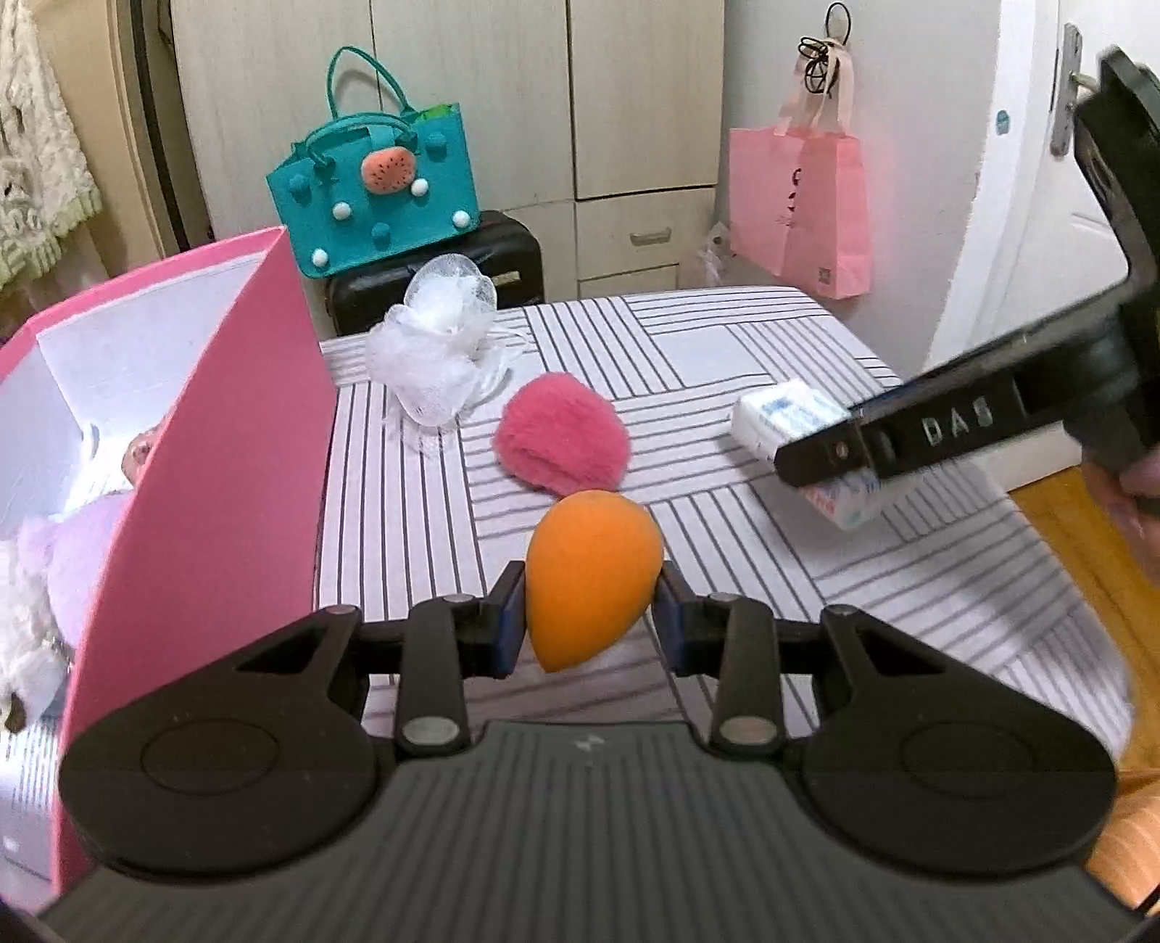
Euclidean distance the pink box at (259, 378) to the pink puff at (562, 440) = 13 cm
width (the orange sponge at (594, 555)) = 3 cm
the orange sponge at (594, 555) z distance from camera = 14 cm
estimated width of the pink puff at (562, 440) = 6 cm
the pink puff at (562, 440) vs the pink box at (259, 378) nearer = the pink box
